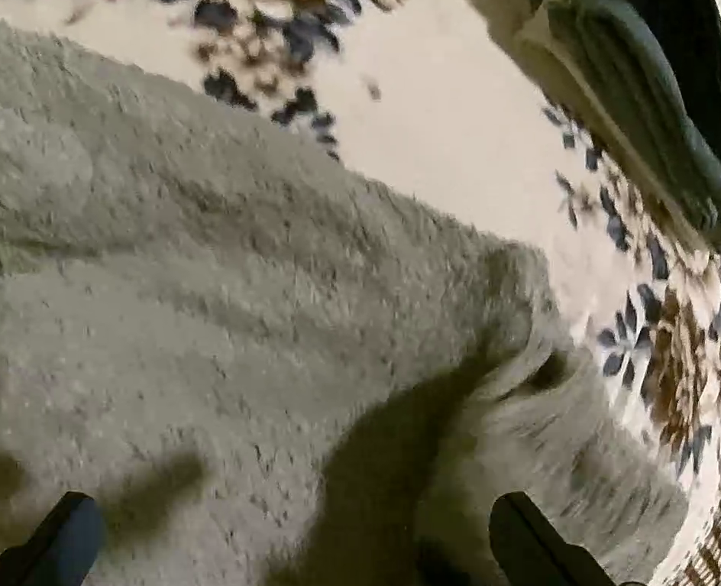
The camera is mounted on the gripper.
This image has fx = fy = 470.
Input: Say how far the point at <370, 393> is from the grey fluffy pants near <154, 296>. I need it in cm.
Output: 11.4 centimeters
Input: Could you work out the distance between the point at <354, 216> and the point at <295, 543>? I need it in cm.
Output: 16.0 centimeters
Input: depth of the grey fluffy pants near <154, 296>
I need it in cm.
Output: 19.1 centimeters
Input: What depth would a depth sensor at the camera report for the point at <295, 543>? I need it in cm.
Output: 20.1 centimeters
